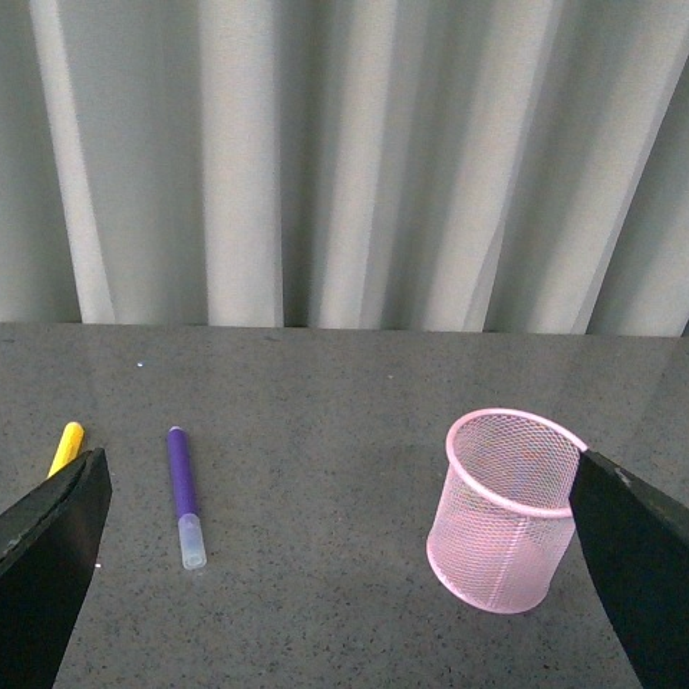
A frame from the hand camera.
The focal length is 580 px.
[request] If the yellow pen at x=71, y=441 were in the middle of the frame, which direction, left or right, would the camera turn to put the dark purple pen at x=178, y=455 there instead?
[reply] right
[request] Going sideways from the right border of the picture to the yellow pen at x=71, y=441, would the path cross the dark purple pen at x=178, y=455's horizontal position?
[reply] yes
